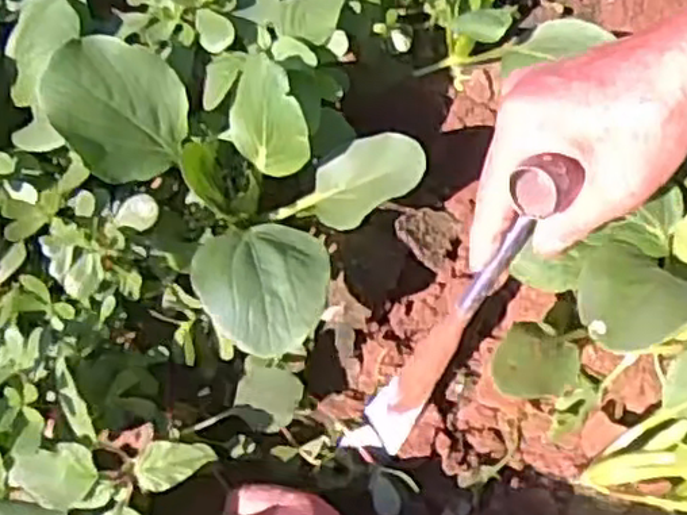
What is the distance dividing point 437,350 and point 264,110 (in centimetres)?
14.4

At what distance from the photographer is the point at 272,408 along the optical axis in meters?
0.42

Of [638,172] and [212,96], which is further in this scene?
[212,96]

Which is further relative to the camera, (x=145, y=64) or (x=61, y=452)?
(x=145, y=64)

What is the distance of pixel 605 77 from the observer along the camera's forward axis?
0.35 metres

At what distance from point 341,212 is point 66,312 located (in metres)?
0.14

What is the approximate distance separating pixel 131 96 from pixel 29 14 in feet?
0.28

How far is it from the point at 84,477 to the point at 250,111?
184mm

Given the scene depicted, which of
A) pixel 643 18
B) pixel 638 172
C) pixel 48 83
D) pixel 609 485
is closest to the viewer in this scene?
pixel 638 172

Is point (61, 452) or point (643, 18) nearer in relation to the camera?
point (61, 452)

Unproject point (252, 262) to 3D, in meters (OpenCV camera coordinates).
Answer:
(-0.042, 0.002, 0.403)

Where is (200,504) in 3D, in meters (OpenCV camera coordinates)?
(-0.071, 0.124, 0.440)

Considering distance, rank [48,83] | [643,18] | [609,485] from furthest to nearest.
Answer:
[643,18], [609,485], [48,83]

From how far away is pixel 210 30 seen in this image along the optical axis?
435 millimetres

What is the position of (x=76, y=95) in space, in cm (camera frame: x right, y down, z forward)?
(-12.1, -7.4, 39.7)

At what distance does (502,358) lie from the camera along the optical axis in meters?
0.41

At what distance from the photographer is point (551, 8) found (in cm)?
57.1

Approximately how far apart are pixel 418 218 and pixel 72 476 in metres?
0.23

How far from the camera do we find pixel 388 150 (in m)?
0.43

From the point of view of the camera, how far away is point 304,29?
1.458 feet

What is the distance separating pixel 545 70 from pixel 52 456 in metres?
0.26

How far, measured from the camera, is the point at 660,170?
0.35 meters

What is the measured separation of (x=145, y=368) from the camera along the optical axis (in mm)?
398
